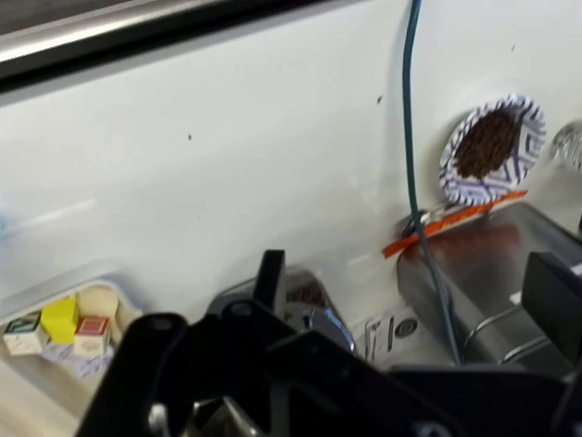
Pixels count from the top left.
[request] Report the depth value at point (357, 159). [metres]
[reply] 0.525 metres
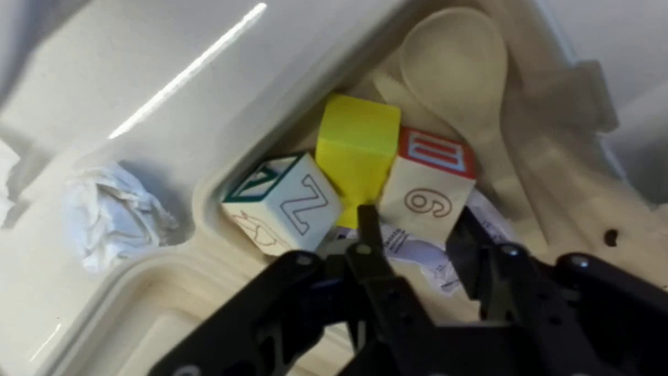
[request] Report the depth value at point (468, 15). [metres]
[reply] 0.142 metres
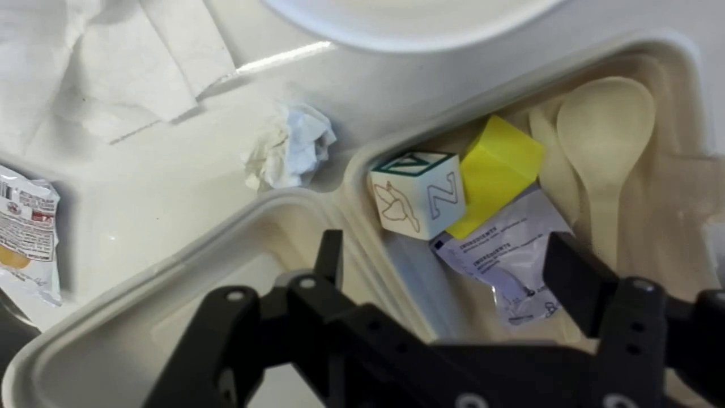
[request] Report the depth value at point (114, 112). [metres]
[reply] 0.222 metres
